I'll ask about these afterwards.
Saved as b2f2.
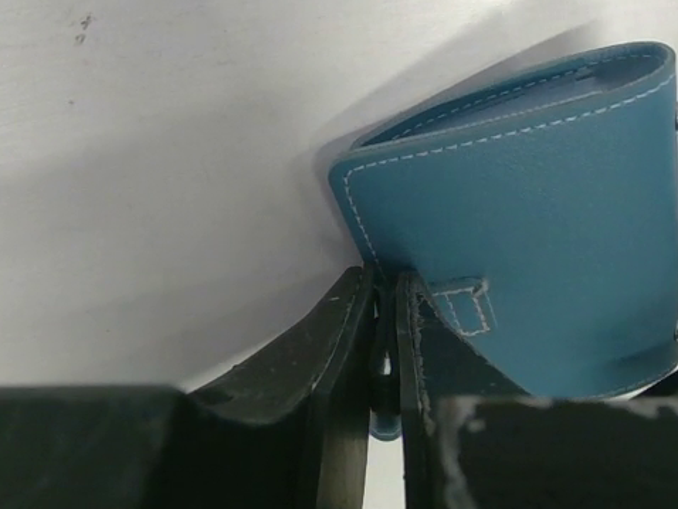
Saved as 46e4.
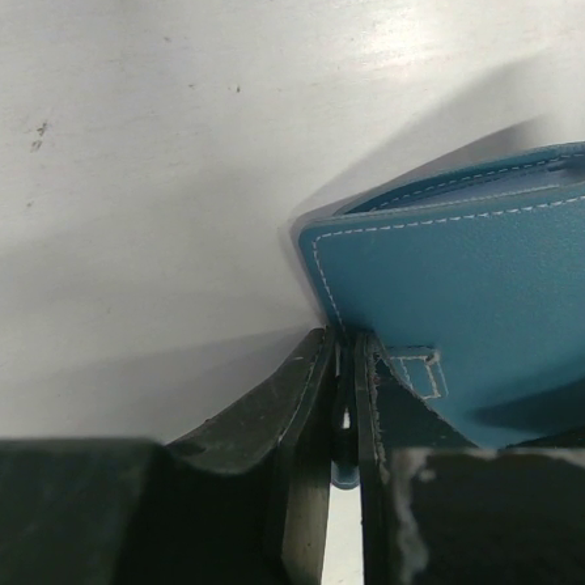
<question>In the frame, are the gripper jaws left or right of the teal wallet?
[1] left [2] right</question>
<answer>1</answer>
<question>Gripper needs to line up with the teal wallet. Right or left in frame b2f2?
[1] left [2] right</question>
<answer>2</answer>
